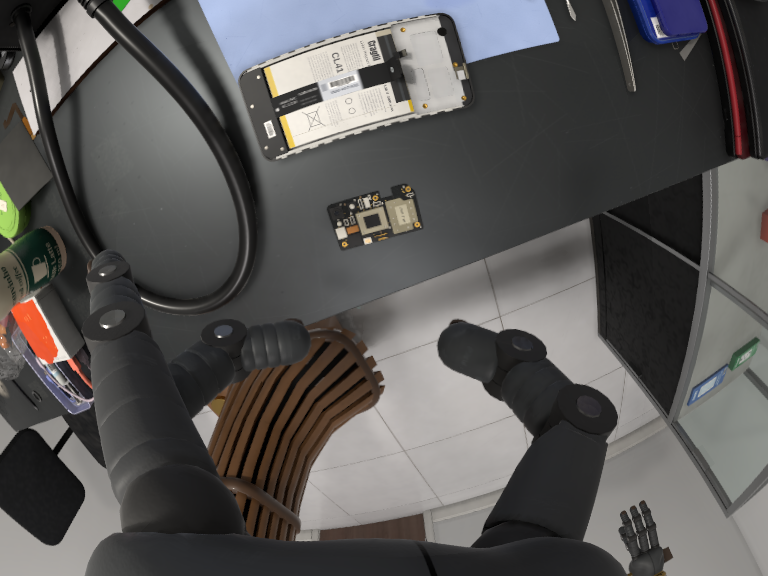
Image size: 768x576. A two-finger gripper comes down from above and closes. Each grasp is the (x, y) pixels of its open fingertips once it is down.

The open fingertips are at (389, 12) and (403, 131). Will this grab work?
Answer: Yes

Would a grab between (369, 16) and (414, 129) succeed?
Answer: Yes

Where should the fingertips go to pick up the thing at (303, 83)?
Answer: [[312, 35], [346, 147]]

